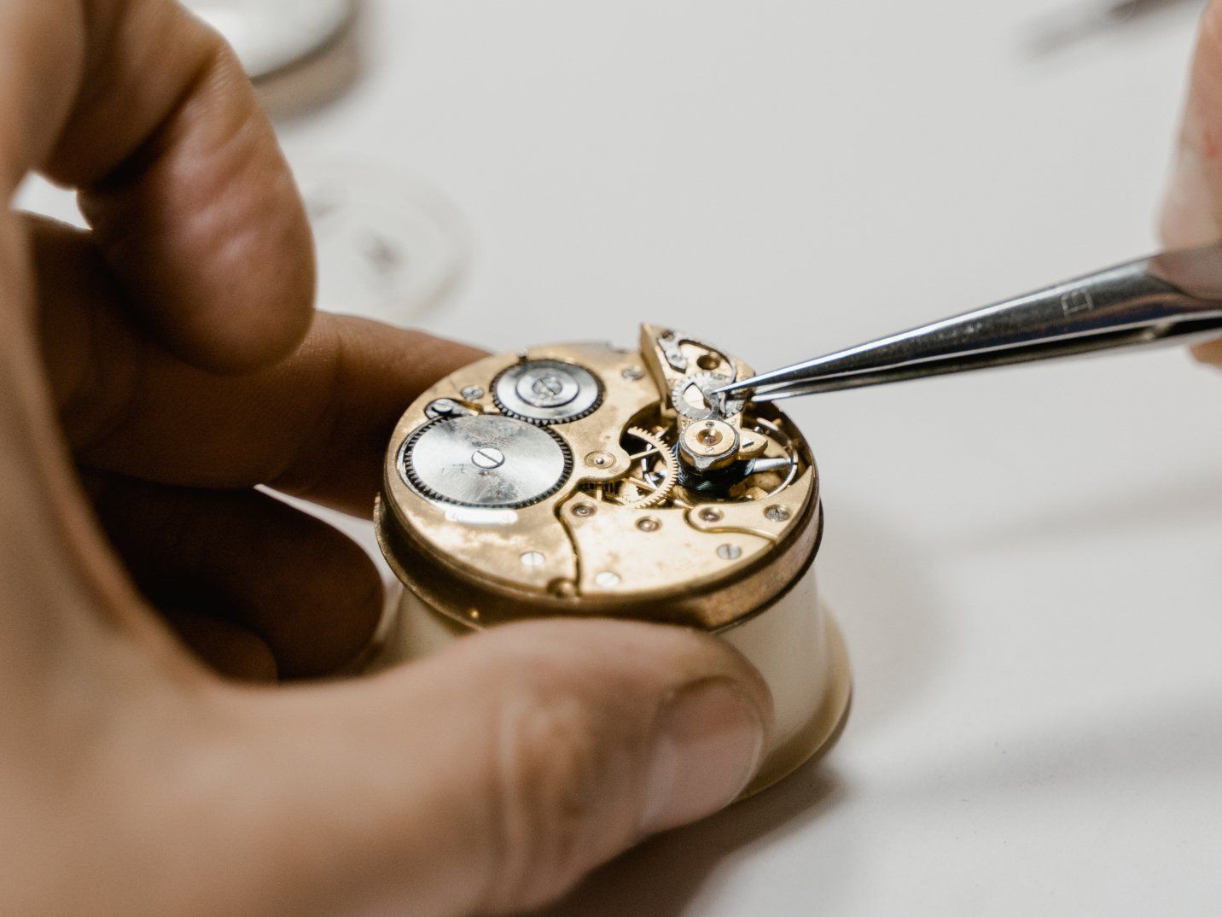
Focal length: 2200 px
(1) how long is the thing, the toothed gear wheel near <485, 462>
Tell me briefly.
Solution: My estimate is 1.5 cm.
